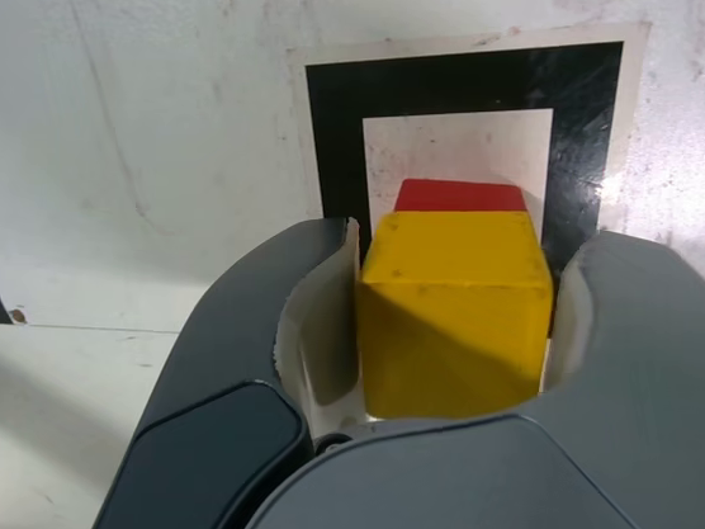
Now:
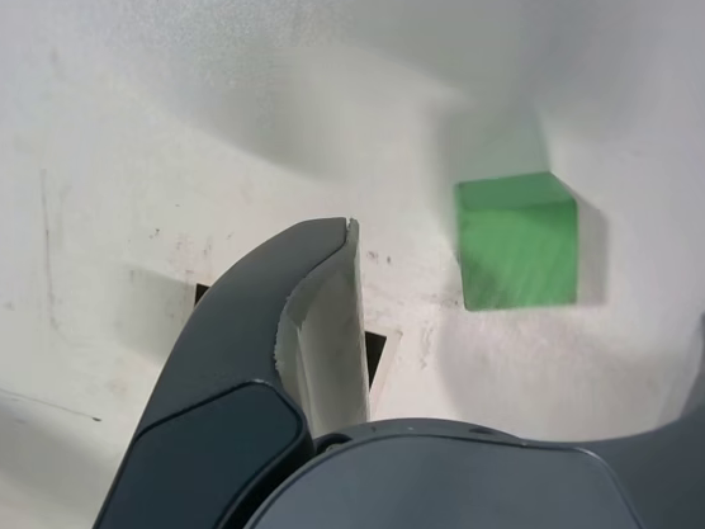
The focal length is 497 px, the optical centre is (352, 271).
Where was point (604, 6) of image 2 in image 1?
out of view
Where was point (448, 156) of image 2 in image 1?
out of view
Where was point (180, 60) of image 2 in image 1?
out of view
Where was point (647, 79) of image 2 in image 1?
out of view
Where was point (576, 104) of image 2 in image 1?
out of view
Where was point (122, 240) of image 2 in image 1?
[190, 37]
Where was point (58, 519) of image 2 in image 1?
hidden
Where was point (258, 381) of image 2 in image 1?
on the gripper
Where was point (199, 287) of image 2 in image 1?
[312, 71]
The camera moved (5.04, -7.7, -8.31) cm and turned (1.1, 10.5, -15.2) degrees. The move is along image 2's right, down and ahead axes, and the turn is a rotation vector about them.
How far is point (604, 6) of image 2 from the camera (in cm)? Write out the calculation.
Same point in image 1: out of view, so can't triangulate
Estimated depth ≈ 17.4 cm
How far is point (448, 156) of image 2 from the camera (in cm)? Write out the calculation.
Same point in image 1: out of view, so can't triangulate
Estimated depth ≈ 20.3 cm
